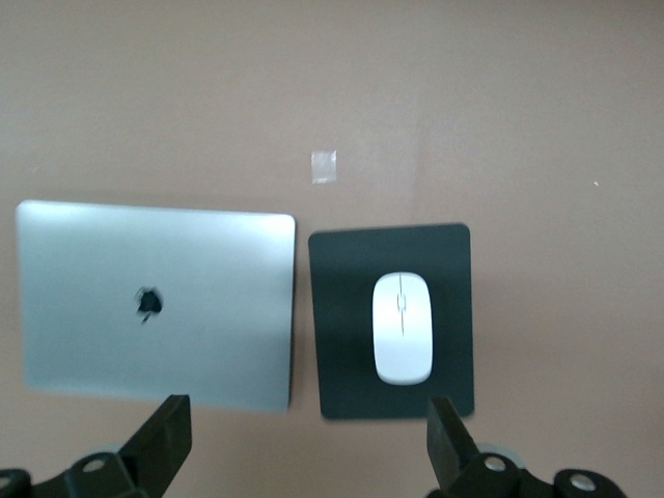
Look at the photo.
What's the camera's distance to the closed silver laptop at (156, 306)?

42.7cm

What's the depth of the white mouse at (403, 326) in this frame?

41.0cm

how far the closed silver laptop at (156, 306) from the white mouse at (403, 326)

26.1cm

